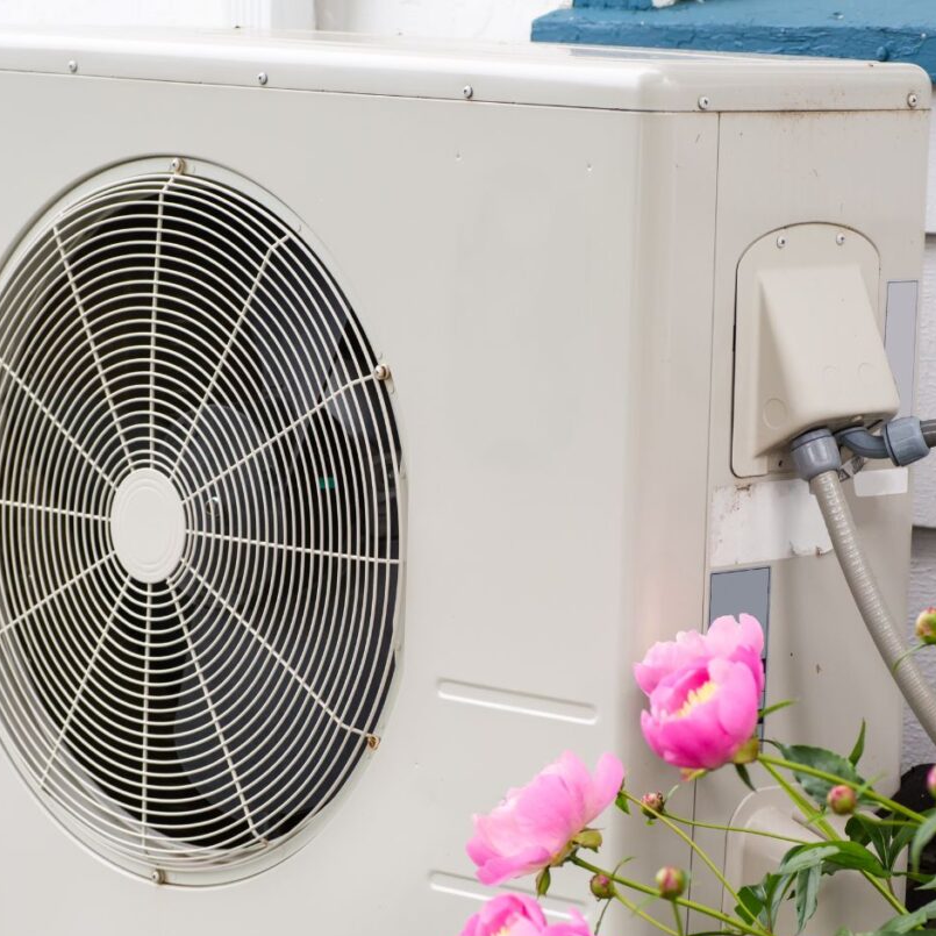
### What is the distance between the camera and the heat pump? (Unit: m) Format: JSON
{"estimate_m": 2.02}

### What is the distance between the camera and the flexible metal conduit at x=892, y=637? (Unit: m) Format: JSON
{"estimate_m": 1.98}

### What is the distance between the camera and the top panel of unit? (Unit: m) Format: JSON
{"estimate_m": 1.96}

### What is the distance between the camera and the fan hub cap? (Unit: m) Format: JSON
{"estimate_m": 2.11}

### What is the distance between the camera and the spot at x=462, y=206? (Unit: m) Format: JSON
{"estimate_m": 1.96}

